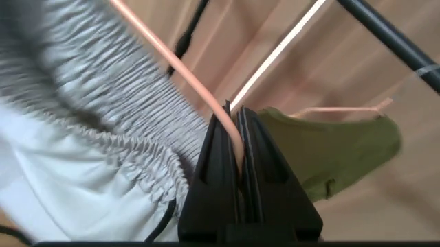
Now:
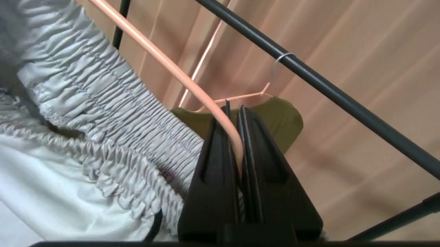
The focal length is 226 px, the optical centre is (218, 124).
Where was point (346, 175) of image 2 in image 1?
[427, 215]
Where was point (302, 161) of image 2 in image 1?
[371, 186]
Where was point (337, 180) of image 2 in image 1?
[412, 217]
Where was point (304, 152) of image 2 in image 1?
[378, 177]
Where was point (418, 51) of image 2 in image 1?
out of view
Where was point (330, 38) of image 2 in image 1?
out of view
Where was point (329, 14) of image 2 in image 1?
out of view
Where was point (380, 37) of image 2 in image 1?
out of view
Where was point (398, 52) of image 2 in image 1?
out of view
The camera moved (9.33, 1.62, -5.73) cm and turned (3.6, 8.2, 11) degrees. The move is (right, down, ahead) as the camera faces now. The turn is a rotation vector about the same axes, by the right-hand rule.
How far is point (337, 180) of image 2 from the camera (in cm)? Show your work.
Same point in image 1: (412, 217)
Lens distortion: small
Without the rotation = (412, 217) rotated by (-3.6, -8.2, -11) degrees = (379, 190)
Shift in x = 379 - 337 = 42 px
Pixels from centre = 379 - 218 = 161 px
Depth = (focal length · move right - pixels from centre · move ahead) / shift = (226 · 9.33 - 161 · (-5.73)) / 42 = (2108.58 - (-922.53)) / 42 = 3031.11 / 42 = 72.2 cm
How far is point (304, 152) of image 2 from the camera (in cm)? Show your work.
Same point in image 1: (378, 177)
Lens distortion: small
Without the rotation = (378, 177) rotated by (-3.6, -8.2, -11) degrees = (343, 160)
Shift in x = 343 - 304 = 39 px
Pixels from centre = 343 - 218 = 125 px
Depth = (focal length · move right - pixels from centre · move ahead) / shift = (226 · 9.33 - 125 · (-5.73)) / 39 = (2108.58 - (-716.25)) / 39 = 2824.83 / 39 = 72.4 cm
